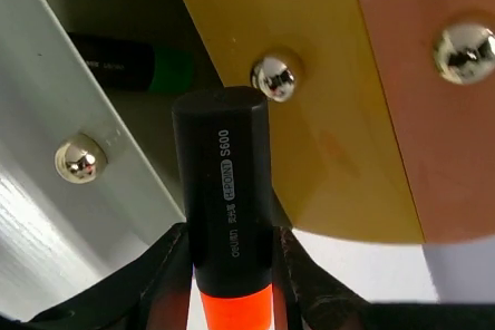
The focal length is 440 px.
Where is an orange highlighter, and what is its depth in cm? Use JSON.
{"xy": [220, 123], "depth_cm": 10.9}
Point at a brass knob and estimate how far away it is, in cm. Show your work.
Pixel: (81, 159)
Opposite edges: (62, 143), (96, 177)
Size in pixels = sqrt((96 - 62)^2 + (177 - 143)^2) = 48 px
Physical size ≈ 2.1 cm
Distance from the camera = focal length * physical size / size in pixels = 440 * 2.1 / 48 = 19.2 cm
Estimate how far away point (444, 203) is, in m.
0.194
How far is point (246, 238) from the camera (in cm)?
12.9
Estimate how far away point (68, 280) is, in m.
0.263
